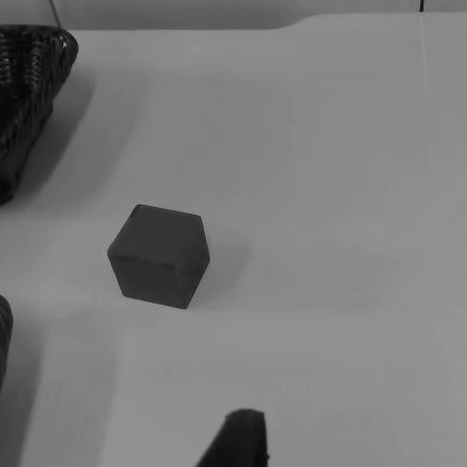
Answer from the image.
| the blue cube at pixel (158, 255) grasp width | 0.072 m |
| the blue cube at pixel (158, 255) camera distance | 0.449 m |
